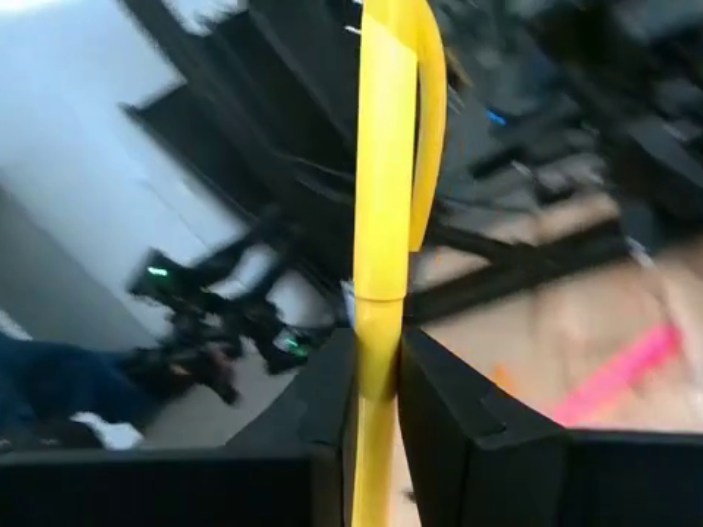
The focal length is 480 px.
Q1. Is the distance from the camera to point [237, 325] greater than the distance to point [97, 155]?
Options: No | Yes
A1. No

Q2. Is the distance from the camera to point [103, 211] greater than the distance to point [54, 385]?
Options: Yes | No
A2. Yes

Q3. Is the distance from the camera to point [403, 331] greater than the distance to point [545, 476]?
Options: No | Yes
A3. Yes

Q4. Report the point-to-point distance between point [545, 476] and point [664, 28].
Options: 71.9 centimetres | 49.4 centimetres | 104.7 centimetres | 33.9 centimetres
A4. 33.9 centimetres

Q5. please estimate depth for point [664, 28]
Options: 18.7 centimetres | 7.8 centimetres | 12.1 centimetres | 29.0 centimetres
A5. 29.0 centimetres

